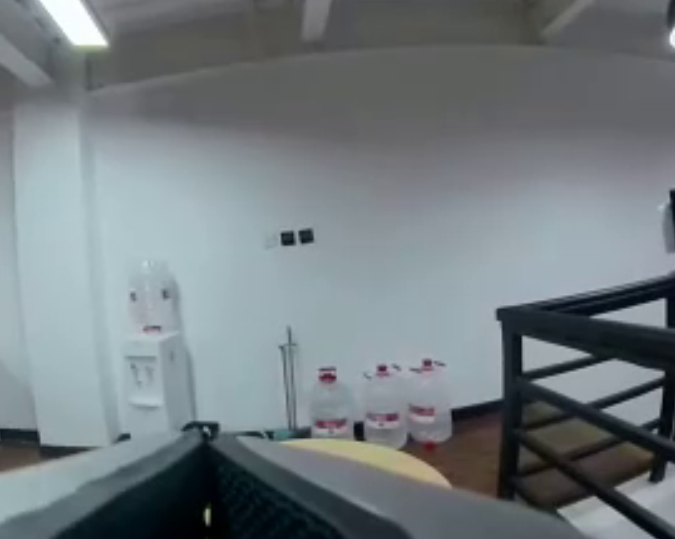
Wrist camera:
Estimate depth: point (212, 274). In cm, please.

220.0

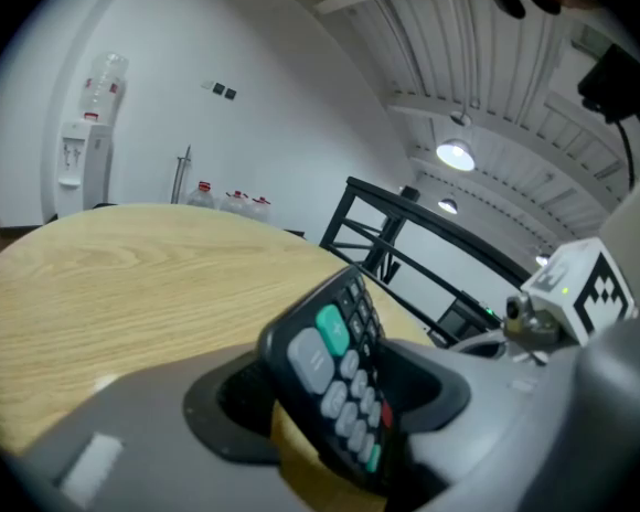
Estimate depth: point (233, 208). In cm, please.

150.7

